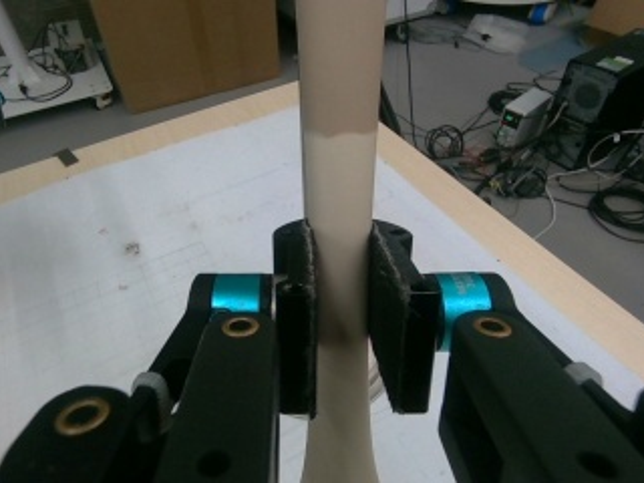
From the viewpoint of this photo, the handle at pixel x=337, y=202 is 3.6 in away.
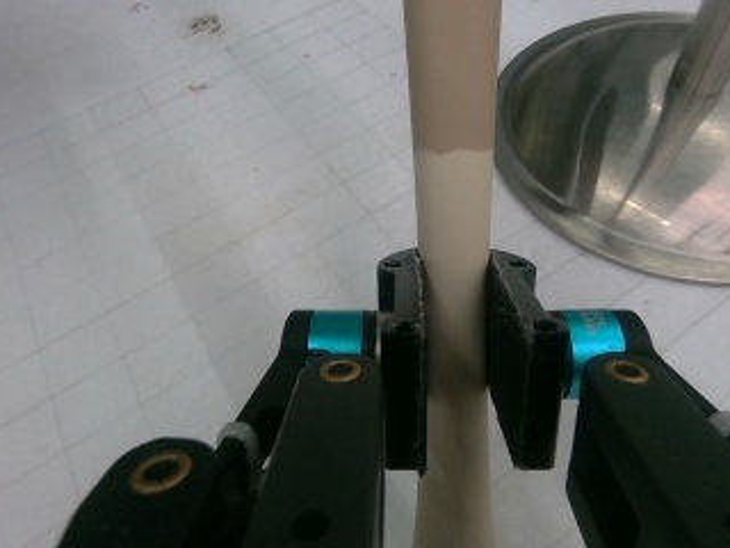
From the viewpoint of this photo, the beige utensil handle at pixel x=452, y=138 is 3.0 in away.
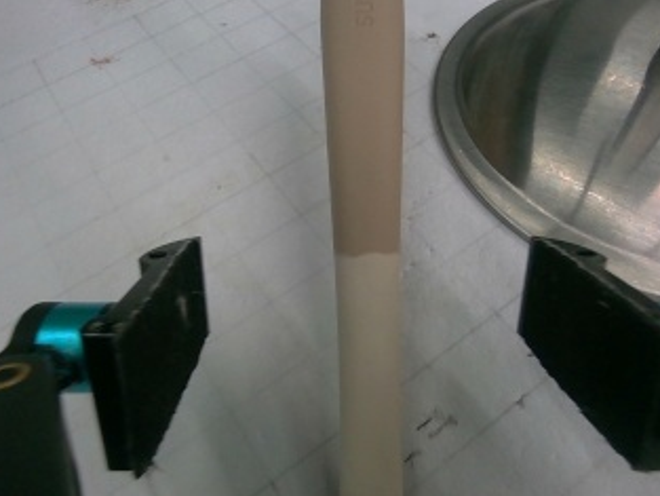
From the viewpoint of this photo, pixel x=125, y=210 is 5.9 in away.
